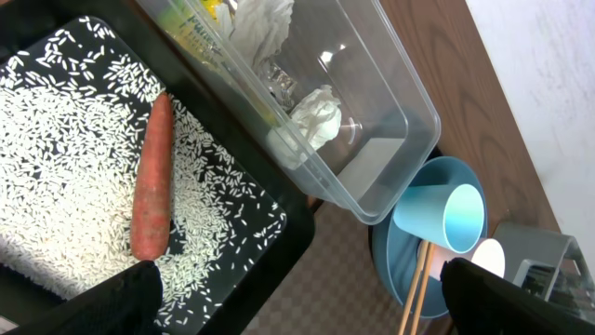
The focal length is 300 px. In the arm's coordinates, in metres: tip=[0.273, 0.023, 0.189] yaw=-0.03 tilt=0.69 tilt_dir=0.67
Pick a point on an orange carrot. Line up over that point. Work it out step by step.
Orange carrot: at (152, 213)
Spot straight below the gripper: (178, 199)
Error right in the image: about -0.024 m
Error up in the image: about -0.006 m
Image right, in the arm's axes = (cos(yaw), sin(yaw)) = (cos(-0.03), sin(-0.03)) = (1.000, -0.030)
Image up, in the arm's axes = (-sin(yaw), cos(yaw)) = (0.030, 1.000)
Move = error right * image right + error up * image up = -0.024 * (1.000, -0.030) + (-0.006) * (0.030, 1.000) = (-0.024, -0.005) m
Goal = tip + move = (0.273, 0.023) + (-0.024, -0.005) = (0.249, 0.018) m
Distance to move = sqrt((-0.024)^2 + (-0.005)^2) = 0.025 m
Lined up before moving (within 0.02 m)? 0.025 >= 0.02, so no
